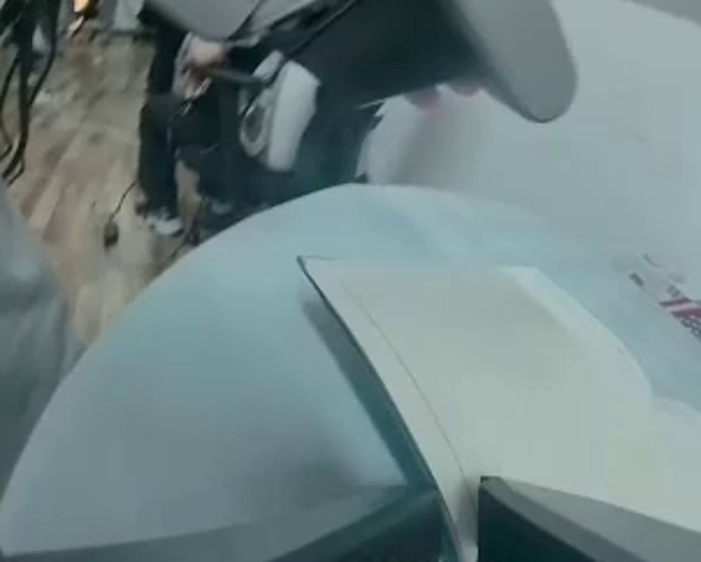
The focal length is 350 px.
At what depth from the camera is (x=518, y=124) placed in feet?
3.37

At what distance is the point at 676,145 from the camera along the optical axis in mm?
591

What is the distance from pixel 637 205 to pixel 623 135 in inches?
8.04

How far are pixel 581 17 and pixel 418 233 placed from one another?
3.658 ft

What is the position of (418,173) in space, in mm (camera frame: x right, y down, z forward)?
(266, -450, 1419)

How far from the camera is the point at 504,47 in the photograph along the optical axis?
0.10 metres

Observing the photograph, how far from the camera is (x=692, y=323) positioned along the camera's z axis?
0.35 metres

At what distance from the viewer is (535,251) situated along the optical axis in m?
0.40

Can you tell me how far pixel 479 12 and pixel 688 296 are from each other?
1.806 ft

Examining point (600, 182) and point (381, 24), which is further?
point (600, 182)

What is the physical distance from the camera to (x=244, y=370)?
0.16 meters

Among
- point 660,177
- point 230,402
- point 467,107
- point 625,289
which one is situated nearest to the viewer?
point 230,402

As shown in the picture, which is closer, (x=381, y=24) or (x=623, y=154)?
(x=381, y=24)

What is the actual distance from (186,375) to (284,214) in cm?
16.7

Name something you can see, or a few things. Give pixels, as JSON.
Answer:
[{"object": "notebook", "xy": [530, 384]}]

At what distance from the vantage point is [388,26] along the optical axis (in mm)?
122

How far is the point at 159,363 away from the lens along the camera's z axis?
0.16 meters

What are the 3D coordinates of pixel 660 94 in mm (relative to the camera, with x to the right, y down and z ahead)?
(741, -520, 621)
